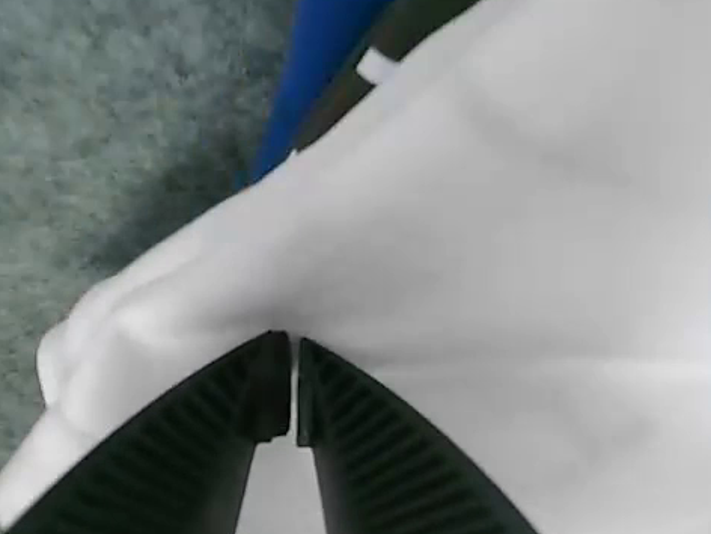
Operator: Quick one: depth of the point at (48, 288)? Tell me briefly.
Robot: Estimated at 6.0 in.
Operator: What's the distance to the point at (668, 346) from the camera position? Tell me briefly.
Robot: 5.8 in from the camera.
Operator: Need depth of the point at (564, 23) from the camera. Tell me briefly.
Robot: It's roughly 4.7 in from the lens.
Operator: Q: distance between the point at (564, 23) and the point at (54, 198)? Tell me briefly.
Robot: approx 4.2 in
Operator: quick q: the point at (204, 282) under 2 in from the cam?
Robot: no
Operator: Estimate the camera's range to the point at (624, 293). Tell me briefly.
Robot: Close to 5.5 in.
